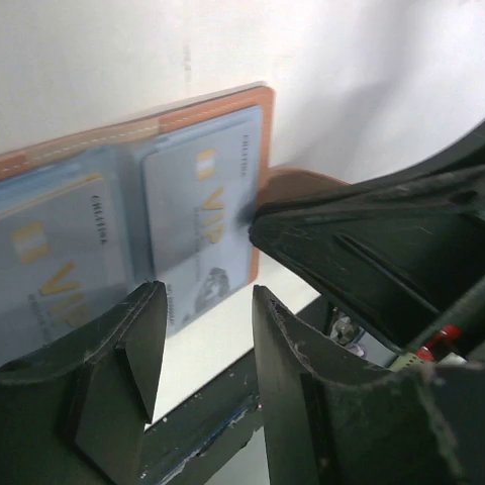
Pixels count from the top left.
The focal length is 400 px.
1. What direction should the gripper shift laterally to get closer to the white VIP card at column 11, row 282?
left
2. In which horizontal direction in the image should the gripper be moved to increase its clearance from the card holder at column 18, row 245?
right
